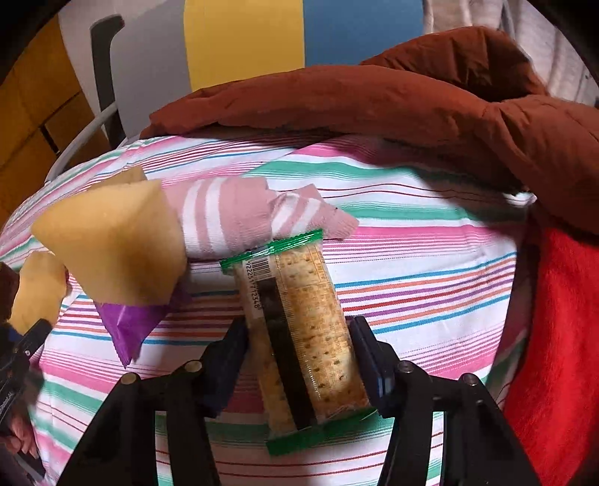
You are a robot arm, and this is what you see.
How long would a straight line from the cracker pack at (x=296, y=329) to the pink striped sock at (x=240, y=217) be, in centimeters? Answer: approximately 6.3 centimeters
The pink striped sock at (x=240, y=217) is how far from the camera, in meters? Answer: approximately 0.116 meters
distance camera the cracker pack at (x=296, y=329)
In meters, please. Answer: approximately 0.103 meters
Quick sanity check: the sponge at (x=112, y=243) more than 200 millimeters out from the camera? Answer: nope
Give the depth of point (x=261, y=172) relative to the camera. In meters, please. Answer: approximately 0.164 meters
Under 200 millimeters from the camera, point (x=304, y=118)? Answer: yep
